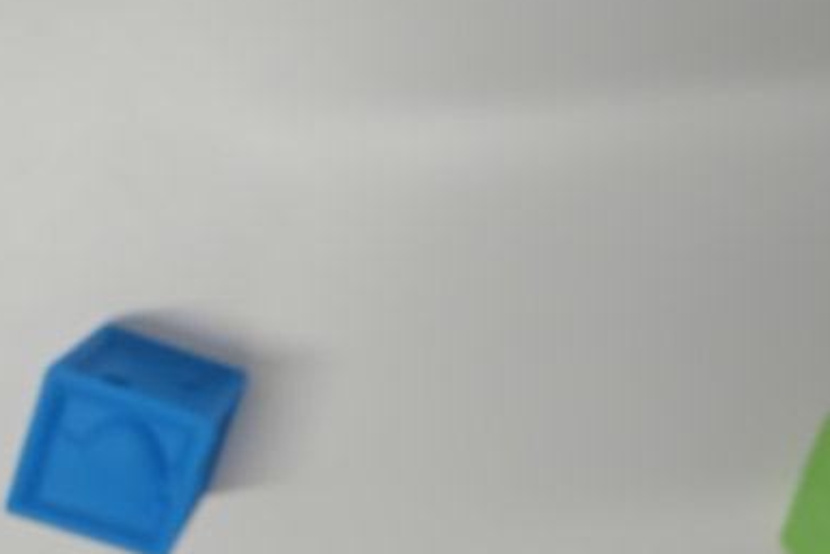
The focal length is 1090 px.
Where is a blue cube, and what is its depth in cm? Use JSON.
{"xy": [132, 414], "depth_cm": 34.3}
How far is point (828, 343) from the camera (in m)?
0.40
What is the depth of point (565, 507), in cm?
41.8
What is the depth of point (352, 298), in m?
0.39
